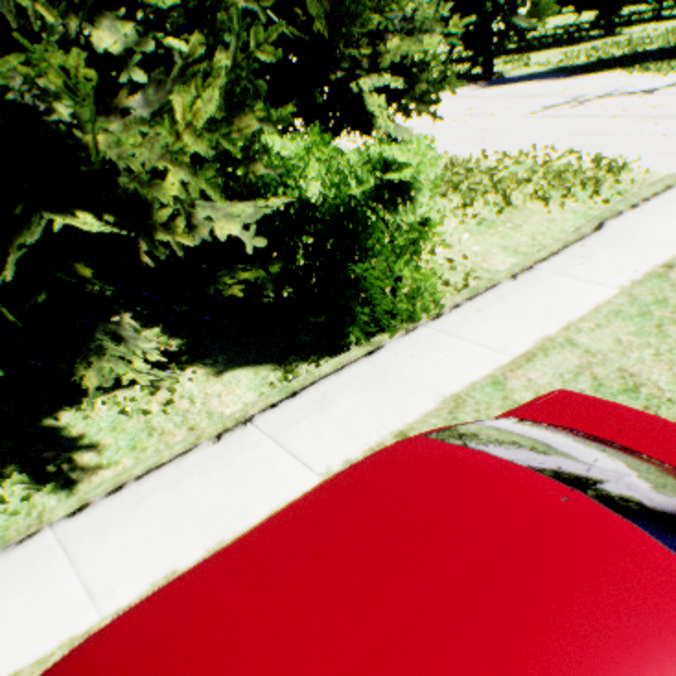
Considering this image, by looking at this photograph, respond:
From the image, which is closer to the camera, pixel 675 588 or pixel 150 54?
pixel 675 588

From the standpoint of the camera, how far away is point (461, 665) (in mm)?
1385

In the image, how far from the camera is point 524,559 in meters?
1.66

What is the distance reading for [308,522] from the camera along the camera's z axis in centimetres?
191

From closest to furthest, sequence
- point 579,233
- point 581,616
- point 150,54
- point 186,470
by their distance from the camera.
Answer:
point 581,616 < point 186,470 < point 150,54 < point 579,233

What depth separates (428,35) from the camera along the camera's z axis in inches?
385

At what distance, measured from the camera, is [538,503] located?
187cm

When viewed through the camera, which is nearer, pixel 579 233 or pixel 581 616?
pixel 581 616

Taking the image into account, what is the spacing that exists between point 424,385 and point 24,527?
11.4 ft

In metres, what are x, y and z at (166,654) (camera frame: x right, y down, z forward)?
(-0.48, 0.88, 1.54)

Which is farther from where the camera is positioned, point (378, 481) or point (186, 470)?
point (186, 470)

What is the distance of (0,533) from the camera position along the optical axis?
449cm

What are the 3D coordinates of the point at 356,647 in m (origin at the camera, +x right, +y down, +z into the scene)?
(0.05, 0.81, 1.46)

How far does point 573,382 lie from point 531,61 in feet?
79.8

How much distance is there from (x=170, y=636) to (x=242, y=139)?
4121 millimetres

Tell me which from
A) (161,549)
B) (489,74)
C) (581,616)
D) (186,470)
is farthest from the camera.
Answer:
(489,74)

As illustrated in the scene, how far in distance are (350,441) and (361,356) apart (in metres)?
1.37

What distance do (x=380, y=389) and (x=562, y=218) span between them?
5017 mm

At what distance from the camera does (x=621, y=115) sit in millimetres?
14221

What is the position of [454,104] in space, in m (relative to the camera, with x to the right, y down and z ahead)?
(3.59, -7.17, 19.39)

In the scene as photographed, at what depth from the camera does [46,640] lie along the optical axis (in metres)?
3.41

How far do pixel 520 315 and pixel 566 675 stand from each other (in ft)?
16.9

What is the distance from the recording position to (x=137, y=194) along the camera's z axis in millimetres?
4622
